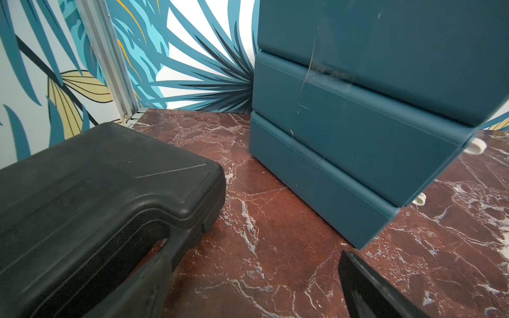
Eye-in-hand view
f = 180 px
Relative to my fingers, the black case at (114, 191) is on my left.
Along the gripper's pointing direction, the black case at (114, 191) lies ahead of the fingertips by 6.5 cm.
